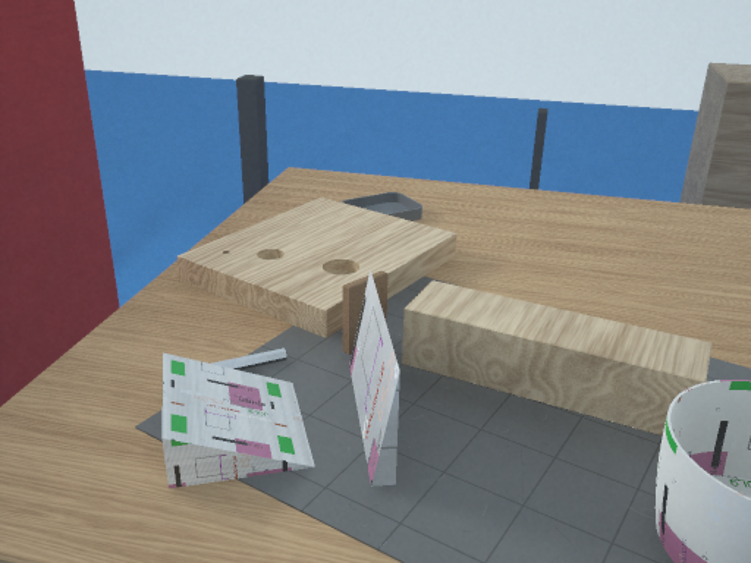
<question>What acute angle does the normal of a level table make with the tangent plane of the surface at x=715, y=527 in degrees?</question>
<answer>3 deg</answer>
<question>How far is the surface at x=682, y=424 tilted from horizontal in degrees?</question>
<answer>88 deg</answer>
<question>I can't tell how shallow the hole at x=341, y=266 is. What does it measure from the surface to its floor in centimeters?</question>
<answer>1 centimetre</answer>
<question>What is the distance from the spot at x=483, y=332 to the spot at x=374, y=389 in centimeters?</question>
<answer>9 centimetres</answer>
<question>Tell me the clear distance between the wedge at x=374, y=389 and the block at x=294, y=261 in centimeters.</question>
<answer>4 centimetres</answer>
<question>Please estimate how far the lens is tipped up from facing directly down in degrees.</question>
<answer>64 deg</answer>
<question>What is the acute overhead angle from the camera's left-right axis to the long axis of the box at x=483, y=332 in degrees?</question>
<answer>26 deg</answer>
